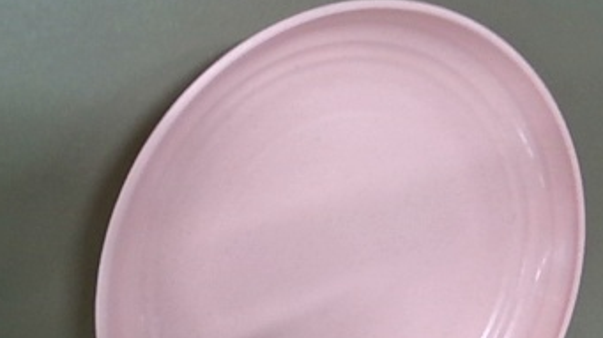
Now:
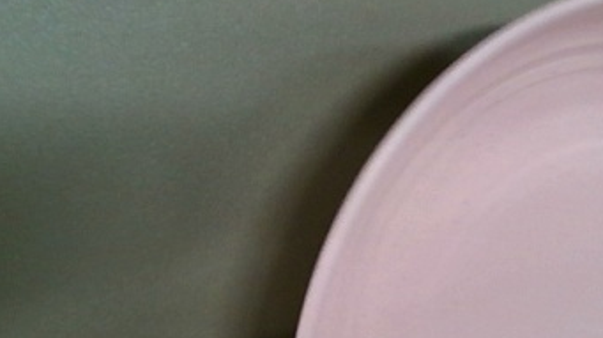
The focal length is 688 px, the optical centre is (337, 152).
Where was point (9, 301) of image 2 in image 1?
out of view
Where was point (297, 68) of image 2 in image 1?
[138, 68]
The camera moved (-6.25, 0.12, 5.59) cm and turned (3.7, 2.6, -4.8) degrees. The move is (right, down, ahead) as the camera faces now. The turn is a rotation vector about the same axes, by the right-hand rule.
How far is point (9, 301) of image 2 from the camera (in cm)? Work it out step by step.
Match in image 1: out of view, so can't triangulate
Depth ≈ 13.5 cm
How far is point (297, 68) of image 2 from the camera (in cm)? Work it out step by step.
Match in image 1: (138, 68)
Lens distortion: small
Corrected for the turn = (138, 68) rotated by (-3.7, -2.6, 4.8) degrees = (111, 94)
Shift in x = 111 - 297 = -186 px
Pixels from centre = 111 - 337 = -226 px
Depth = (focal length × move right - pixels from centre × move ahead) / shift = (688 × (-6.25) - (-226) × 5.59) / (-186) = (-4300 - (-1263.34)) / (-186) = -3036.66 / (-186) = 16.3 cm
